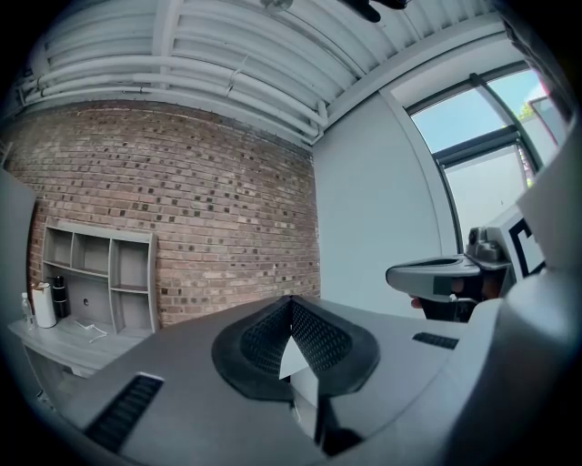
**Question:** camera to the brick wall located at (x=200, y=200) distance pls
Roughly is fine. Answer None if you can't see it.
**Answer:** Roughly 85cm from the viewpoint.

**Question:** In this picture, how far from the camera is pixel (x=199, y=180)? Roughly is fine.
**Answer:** Approximately 86cm.

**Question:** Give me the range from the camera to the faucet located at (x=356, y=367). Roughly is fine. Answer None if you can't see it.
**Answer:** None

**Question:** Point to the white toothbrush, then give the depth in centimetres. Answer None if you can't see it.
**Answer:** None

